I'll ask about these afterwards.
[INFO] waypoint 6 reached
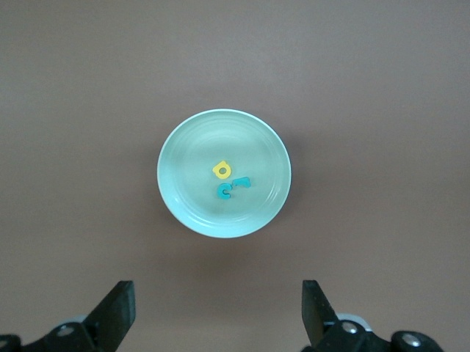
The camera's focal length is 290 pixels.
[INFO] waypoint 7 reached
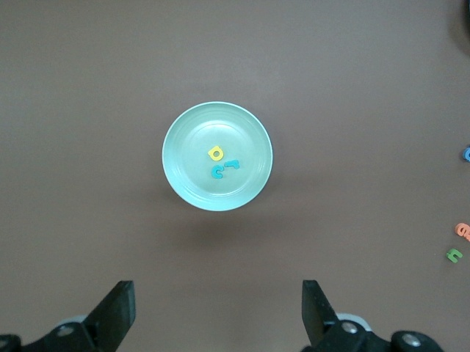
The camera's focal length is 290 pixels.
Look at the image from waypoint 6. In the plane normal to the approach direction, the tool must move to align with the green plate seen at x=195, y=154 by 53 millimeters to the left and 76 millimeters up.
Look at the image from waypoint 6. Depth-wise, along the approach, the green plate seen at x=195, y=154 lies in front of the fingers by 272 millimeters.
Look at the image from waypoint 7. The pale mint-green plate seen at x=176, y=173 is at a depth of 526 millimeters.
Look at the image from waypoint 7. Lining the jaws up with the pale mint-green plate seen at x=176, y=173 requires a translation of 102 millimeters to the left and 41 millimeters up.
